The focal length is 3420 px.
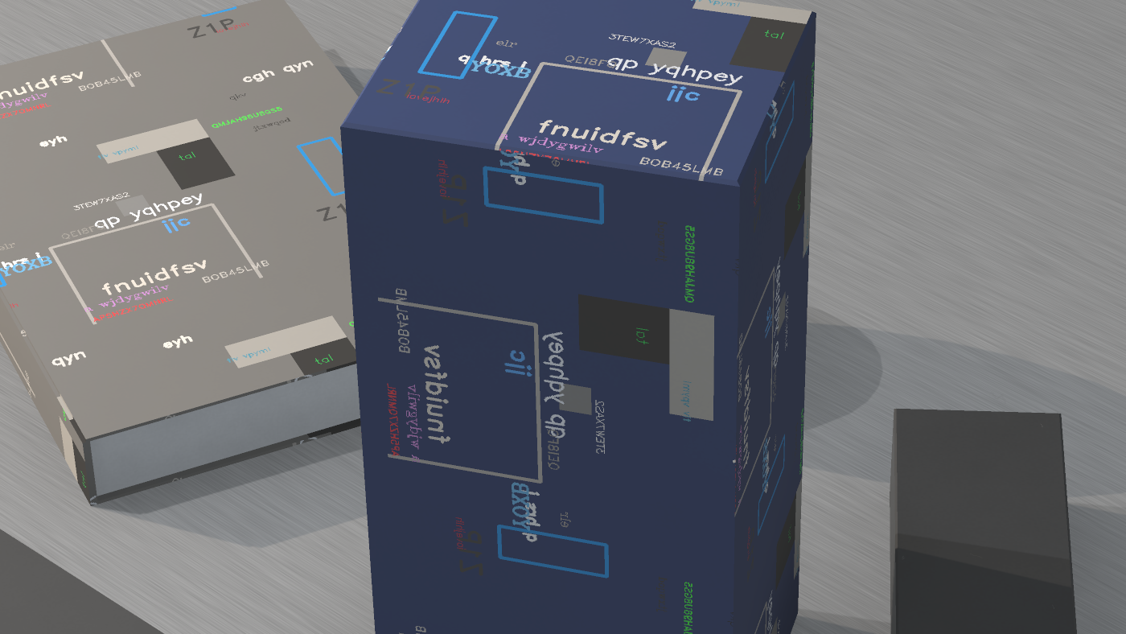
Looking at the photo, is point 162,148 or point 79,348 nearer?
point 79,348

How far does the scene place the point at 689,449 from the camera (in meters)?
0.741

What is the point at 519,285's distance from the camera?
72.8 cm

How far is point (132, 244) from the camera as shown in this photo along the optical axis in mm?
949

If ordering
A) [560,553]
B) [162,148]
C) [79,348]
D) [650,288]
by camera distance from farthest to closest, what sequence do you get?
[162,148]
[79,348]
[560,553]
[650,288]

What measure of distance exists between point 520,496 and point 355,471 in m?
0.147

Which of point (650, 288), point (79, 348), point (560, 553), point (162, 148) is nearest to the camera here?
point (650, 288)

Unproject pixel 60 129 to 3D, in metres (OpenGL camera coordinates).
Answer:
(-0.146, 0.055, -0.996)

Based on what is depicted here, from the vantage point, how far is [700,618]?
0.769 m

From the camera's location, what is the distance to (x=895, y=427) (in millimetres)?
867

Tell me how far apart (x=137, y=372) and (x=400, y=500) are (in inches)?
5.95

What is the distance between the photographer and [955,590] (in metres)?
0.817

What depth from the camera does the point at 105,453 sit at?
2.915 feet

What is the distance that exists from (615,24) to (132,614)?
0.707ft

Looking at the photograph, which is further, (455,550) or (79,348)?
(79,348)

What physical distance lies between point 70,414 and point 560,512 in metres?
0.182

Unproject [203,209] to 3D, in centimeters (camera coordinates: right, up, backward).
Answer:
(-10.1, 3.0, -96.2)

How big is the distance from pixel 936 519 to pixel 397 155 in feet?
0.636

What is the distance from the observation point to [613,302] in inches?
28.47

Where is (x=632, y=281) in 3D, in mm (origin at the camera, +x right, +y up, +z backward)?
(15, 8, -718)

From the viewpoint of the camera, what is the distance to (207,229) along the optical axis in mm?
954

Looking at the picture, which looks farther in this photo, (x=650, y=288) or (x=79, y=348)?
(x=79, y=348)

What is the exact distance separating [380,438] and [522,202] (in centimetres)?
7.9
